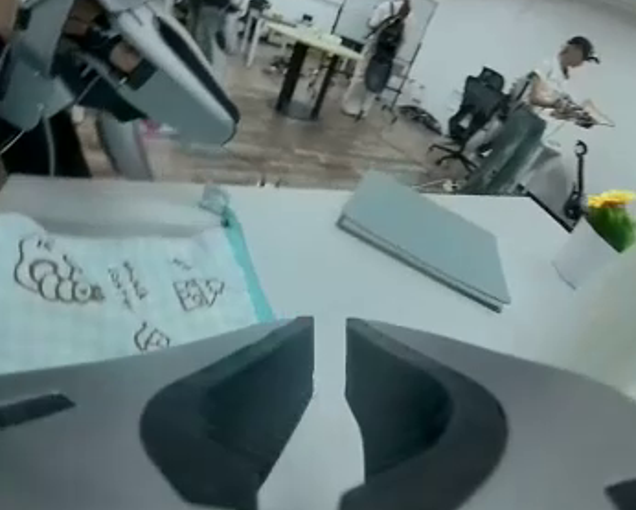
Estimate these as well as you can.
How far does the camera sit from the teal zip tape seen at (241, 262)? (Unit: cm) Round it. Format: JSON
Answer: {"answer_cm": 21}
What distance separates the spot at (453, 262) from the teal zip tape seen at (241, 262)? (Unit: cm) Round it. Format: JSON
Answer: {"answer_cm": 23}
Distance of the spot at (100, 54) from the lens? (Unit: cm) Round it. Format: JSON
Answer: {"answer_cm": 10}
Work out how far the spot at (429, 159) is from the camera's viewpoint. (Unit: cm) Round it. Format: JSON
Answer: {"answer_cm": 268}
